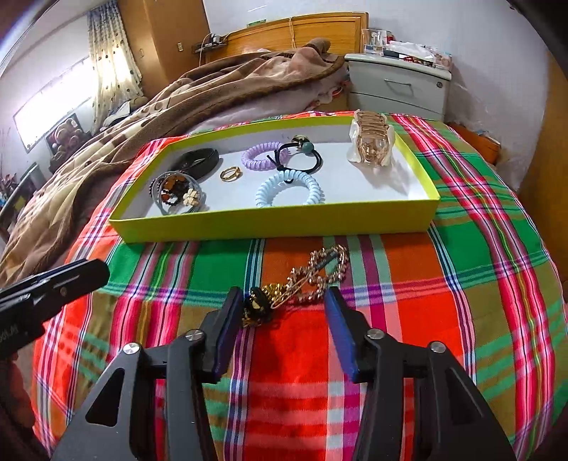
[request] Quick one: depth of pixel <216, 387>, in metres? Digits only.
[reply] 0.096
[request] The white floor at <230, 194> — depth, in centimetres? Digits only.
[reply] 19.5
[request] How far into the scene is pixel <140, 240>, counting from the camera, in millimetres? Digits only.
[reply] 172
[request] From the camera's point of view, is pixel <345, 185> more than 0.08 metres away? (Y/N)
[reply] Y
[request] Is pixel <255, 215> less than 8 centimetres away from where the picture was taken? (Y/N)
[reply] N
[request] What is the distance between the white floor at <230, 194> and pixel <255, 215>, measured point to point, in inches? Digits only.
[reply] 2.8
